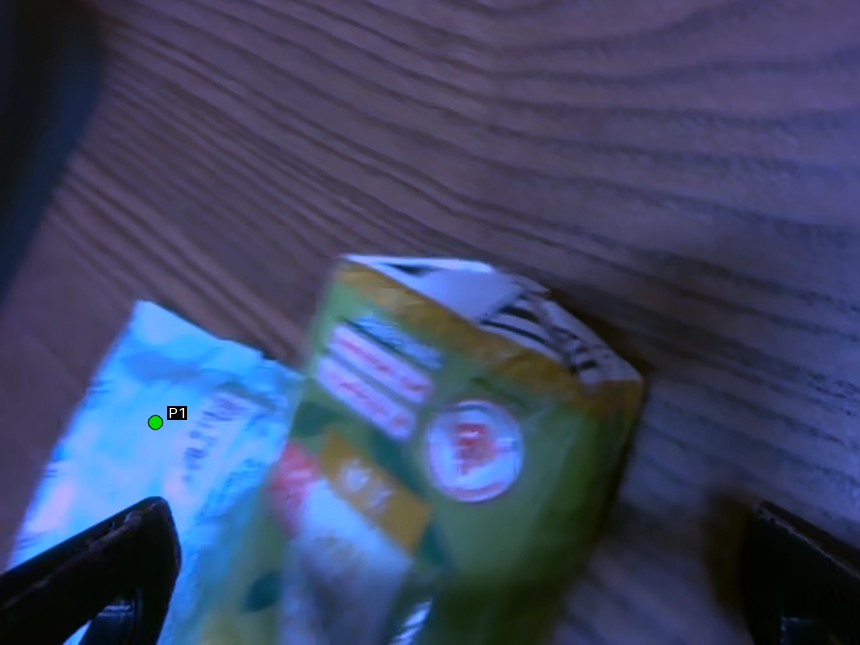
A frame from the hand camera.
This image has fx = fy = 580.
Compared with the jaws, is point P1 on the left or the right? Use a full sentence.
To grasp point P1, the jaws have to slide left.
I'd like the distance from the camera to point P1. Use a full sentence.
Along the camera's viewing axis, point P1 is 144mm out.
